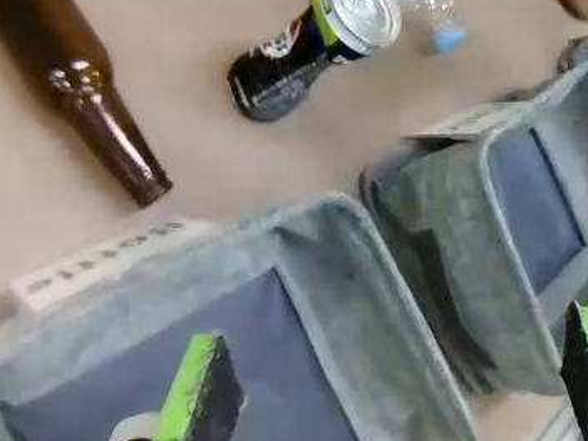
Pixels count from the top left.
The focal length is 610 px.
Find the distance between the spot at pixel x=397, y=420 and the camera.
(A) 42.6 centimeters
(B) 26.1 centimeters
(A)
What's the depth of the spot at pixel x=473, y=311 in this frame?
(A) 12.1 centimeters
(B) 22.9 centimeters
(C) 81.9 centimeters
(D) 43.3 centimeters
(D)
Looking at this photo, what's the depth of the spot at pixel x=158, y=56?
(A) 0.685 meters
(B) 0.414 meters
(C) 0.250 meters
(B)
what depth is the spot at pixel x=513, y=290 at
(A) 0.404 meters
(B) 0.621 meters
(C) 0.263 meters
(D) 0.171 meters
(A)
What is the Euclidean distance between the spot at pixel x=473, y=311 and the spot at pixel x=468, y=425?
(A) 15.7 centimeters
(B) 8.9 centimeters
(B)
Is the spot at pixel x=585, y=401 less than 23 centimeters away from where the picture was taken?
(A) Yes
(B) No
(A)
